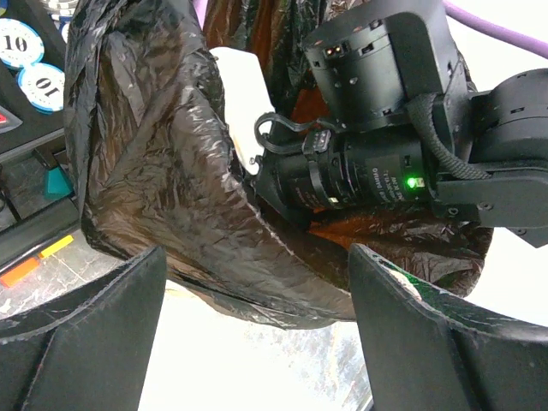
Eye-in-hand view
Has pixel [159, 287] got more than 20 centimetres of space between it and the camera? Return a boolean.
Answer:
false
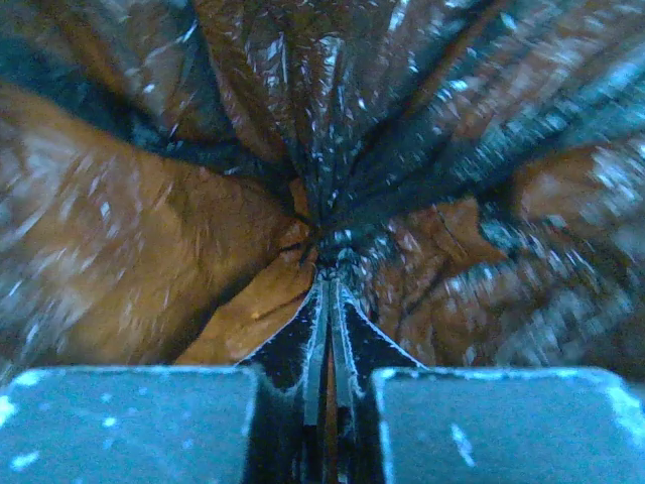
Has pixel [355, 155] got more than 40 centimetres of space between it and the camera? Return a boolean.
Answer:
false
